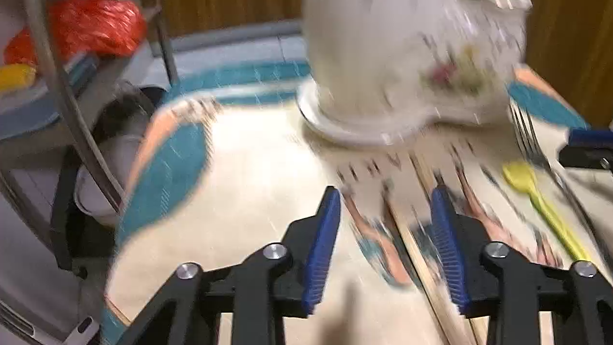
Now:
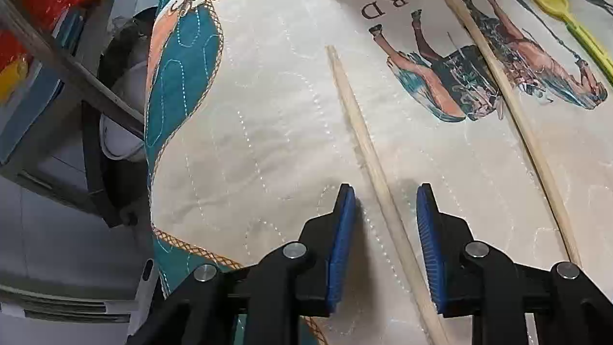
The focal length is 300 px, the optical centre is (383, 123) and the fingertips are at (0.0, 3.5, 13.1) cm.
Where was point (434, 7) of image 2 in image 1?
[405, 178]
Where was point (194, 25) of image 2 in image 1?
[189, 139]
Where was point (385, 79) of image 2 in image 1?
[346, 241]
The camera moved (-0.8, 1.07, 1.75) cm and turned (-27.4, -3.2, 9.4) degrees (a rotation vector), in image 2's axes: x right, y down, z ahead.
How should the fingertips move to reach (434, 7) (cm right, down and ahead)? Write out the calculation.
Match in image 1: (405, 178)
Lens distortion: too large to triangulate
Depth ≈ 17.6 cm
Right of the camera ≈ 3.2 cm
Down from the camera ≈ -7.3 cm
From the fingertips = (right, down, depth) − fingertips = (3.2, -7.3, 17.6) − (0.0, 3.5, 13.1) = (3.2, -10.8, 4.5) cm
Would closing now pinch that exact spot? no
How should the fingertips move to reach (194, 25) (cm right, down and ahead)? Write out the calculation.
Match in image 1: (189, 139)
Lens distortion: too large to triangulate
Depth ≈ 17.7 cm
Right of the camera ≈ -13.7 cm
Down from the camera ≈ -7.0 cm
From the fingertips = (right, down, depth) − fingertips = (-13.7, -7.0, 17.7) − (0.0, 3.5, 13.1) = (-13.7, -10.5, 4.6) cm
Would closing now pinch that exact spot? no
